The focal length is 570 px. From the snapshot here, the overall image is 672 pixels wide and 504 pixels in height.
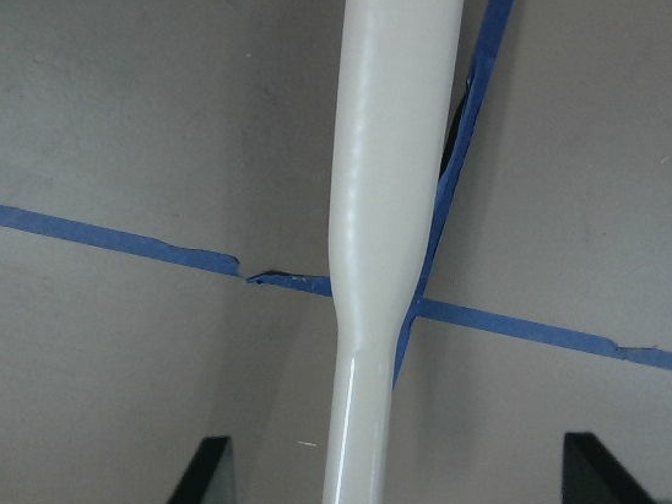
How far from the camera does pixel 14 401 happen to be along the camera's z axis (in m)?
0.297

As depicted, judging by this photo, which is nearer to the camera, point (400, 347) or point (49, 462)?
point (400, 347)

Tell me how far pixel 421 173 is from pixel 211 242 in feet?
0.363

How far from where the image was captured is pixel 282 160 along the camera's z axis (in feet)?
0.832

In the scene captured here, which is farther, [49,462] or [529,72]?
[49,462]

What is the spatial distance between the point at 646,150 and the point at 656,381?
123 mm

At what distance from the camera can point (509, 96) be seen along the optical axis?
24.2 cm

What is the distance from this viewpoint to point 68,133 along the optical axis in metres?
0.252

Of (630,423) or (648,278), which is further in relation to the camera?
(630,423)

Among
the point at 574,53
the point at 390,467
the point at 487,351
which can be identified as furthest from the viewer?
the point at 390,467

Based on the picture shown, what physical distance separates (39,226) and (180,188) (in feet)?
0.225

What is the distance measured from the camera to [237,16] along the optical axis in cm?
23.4

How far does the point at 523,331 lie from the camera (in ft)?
0.919

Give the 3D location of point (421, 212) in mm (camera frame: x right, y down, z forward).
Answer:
(32, -15, 211)

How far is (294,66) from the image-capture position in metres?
0.240

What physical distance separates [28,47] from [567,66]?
0.228 m

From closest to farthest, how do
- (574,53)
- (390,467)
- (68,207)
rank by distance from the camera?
(574,53) < (68,207) < (390,467)

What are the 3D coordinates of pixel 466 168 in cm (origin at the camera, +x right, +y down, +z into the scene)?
(5.9, -3.8, 25.3)

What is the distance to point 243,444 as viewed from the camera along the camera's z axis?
304 mm

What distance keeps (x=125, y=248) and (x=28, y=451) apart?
131mm

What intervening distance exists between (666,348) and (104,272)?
280 mm

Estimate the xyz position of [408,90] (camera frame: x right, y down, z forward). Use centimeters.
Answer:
(2.6, -5.7, 19.7)

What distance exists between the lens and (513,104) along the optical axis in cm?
24.3
